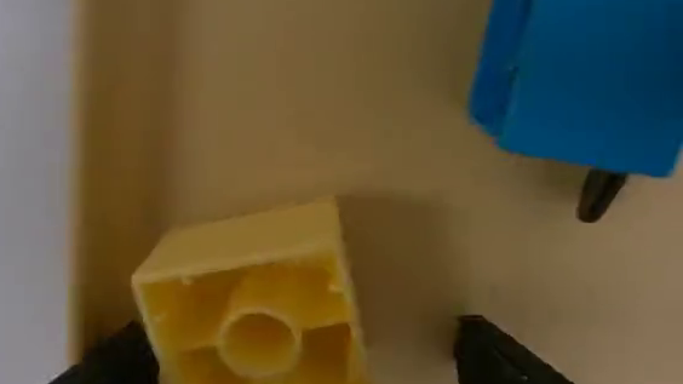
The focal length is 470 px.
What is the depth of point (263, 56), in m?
0.088
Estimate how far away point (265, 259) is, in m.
0.072
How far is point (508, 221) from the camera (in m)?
0.096
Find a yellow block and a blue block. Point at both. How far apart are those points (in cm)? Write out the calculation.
Yellow block: at (260, 343), depth ≈ 7.8 cm
Blue block: at (598, 23), depth ≈ 5.5 cm
Difference across the image ≈ 6.2 cm
Depth difference = 7.8 − 5.5 = 2.3 cm
Distance = √(difference across the image² + depth difference²) = √(6.2² + 2.3²) = 6.6 cm
